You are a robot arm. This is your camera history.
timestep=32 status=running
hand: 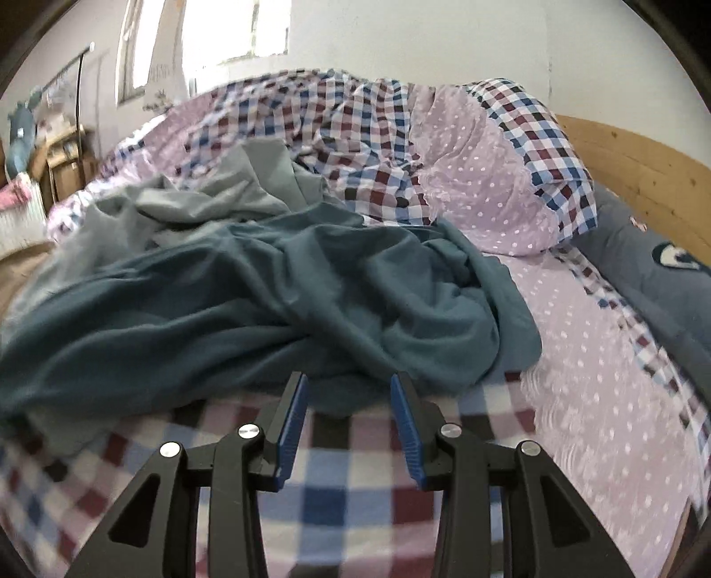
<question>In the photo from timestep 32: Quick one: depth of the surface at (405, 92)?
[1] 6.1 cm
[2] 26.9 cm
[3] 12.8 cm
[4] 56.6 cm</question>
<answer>4</answer>
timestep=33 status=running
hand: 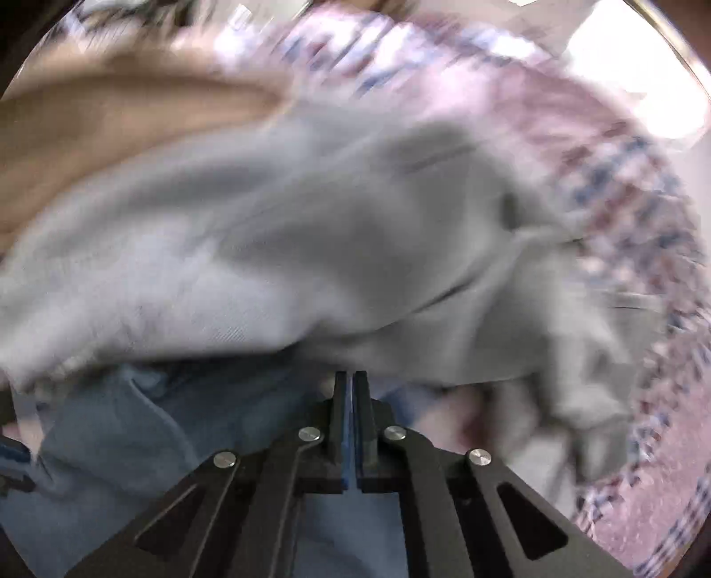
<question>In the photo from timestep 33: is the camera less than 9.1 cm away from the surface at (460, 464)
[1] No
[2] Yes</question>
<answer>2</answer>
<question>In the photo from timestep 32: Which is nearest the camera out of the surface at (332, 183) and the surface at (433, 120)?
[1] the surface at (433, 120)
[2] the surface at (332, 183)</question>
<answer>2</answer>
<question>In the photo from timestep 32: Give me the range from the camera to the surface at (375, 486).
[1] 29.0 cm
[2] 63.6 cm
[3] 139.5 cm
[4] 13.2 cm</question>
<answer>4</answer>
